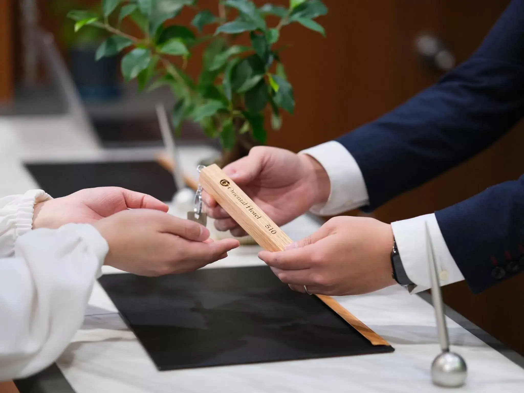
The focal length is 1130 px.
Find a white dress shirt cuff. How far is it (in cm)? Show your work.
Location: (419, 252)
Endpoints: (405, 220), (443, 285)
Size in pixels = sqrt((443 - 405)^2 + (285 - 220)^2) = 75 px
Real size ≈ 9.6 cm
Distance from the camera = focal length * real size / size in pixels = 1130 * 9.6 / 75 = 144.6 cm
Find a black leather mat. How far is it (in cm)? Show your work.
Location: (229, 318)
Endpoints: (112, 299), (393, 350)
Size in pixels = sqrt((393 - 112)^2 + (350 - 299)^2) = 286 px
Real size ≈ 36.4 cm
Distance from the camera = focal length * real size / size in pixels = 1130 * 36.4 / 286 = 143.8 cm
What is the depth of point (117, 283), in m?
1.574
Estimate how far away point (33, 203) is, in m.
1.532
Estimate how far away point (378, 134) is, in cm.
181.6
